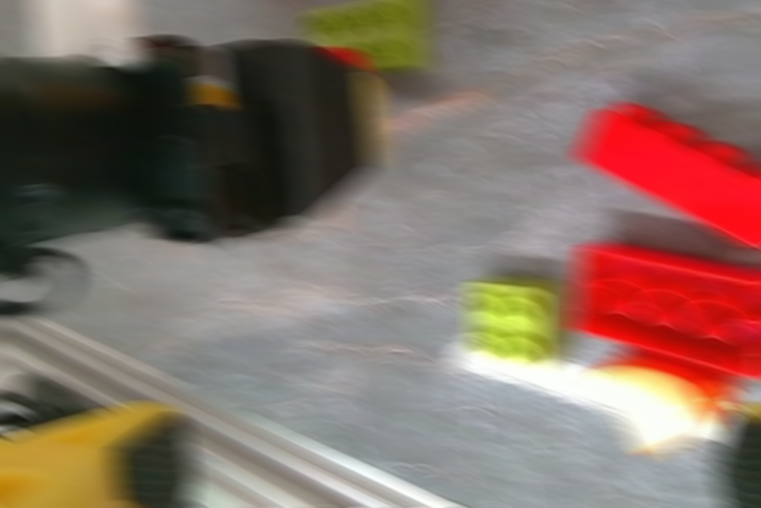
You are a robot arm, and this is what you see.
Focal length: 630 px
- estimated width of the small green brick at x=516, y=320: 3.7 centimeters
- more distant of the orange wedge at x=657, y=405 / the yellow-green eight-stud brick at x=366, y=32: the yellow-green eight-stud brick
